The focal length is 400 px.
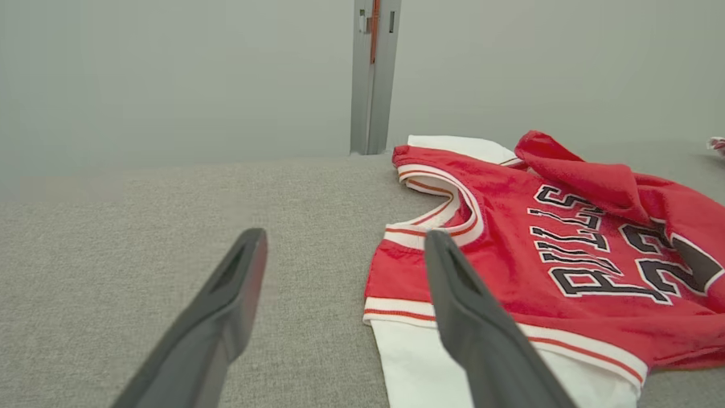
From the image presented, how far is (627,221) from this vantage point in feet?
1.196

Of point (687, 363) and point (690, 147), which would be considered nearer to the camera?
point (687, 363)

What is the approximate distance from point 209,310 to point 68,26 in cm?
73.7

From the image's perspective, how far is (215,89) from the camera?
0.686 meters

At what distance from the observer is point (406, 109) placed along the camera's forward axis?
78.6 centimetres

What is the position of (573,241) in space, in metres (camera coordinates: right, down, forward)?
(0.172, 0.030, 0.331)

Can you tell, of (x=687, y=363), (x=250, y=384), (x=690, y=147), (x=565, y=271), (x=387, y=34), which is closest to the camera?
(x=250, y=384)

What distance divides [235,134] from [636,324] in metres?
0.675

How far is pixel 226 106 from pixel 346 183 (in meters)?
0.406

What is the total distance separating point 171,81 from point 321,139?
0.953 feet

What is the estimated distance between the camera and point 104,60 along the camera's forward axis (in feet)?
2.041

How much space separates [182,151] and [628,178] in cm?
69.2

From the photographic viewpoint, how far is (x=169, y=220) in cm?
33.7

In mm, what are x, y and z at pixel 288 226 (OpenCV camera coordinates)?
(-63, 19, 334)

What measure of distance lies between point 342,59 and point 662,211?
1.781 feet

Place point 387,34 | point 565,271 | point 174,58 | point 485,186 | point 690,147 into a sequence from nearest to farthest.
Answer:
1. point 565,271
2. point 485,186
3. point 690,147
4. point 174,58
5. point 387,34

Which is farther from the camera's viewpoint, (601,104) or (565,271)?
(601,104)

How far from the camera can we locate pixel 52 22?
1.894 ft

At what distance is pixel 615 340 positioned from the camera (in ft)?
0.742

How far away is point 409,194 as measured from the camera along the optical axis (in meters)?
0.396

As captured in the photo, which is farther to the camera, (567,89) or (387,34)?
(567,89)

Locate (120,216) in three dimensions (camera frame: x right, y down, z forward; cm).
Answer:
(-22.2, 1.1, 34.2)

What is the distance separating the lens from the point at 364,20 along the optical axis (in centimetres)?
68.7
